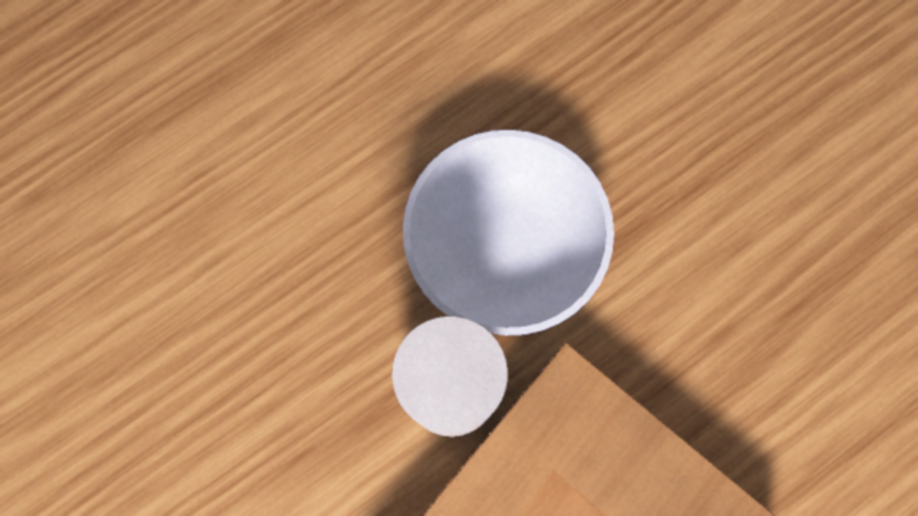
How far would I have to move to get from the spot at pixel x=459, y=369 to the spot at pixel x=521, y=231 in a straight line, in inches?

4.4

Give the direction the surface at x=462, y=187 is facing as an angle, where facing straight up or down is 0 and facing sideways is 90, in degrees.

45

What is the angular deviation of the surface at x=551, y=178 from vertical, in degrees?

37

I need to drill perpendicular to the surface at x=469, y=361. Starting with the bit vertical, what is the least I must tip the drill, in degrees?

0

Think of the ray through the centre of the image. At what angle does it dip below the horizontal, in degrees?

78

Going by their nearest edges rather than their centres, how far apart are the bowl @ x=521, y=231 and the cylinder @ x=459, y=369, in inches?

0.2

